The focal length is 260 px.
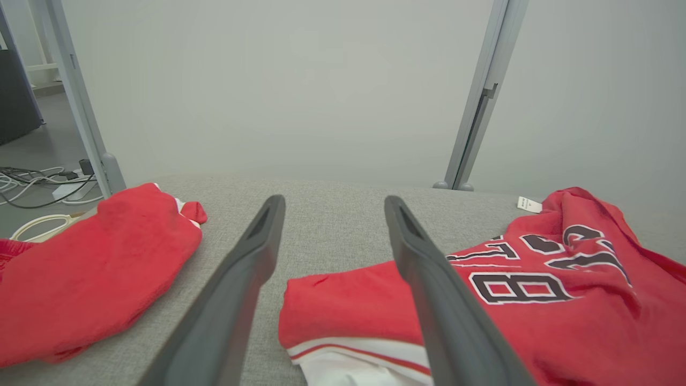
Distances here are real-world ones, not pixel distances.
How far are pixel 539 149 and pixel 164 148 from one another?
1.00 metres

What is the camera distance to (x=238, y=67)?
1.976 ft

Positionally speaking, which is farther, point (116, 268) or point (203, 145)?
point (203, 145)

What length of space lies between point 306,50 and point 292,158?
26.7 cm

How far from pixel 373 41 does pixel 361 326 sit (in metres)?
0.57

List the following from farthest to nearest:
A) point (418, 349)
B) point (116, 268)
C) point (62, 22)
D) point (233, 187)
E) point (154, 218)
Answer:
point (62, 22)
point (233, 187)
point (154, 218)
point (116, 268)
point (418, 349)

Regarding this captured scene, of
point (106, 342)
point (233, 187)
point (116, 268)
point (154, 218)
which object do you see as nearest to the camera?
point (106, 342)

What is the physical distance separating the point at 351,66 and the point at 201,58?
347mm

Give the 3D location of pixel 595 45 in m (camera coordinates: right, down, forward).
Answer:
(0.548, -0.309, 0.538)

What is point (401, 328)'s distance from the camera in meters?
0.15

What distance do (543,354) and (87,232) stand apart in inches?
13.77

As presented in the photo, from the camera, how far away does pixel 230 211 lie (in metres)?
0.33

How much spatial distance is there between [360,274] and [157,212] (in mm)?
187

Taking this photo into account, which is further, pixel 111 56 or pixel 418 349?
pixel 111 56

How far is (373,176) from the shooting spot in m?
0.72

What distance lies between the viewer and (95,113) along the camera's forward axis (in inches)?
26.43

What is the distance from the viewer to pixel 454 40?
21.82 inches

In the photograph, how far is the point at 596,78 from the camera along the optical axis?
568mm

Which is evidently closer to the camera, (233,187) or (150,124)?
(233,187)

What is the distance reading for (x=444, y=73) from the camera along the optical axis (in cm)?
58.7

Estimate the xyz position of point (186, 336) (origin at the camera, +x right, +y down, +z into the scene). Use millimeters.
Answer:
(-34, 32, 55)

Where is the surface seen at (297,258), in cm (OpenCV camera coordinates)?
(-4.4, 7.0, 25.7)

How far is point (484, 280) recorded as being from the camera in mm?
201
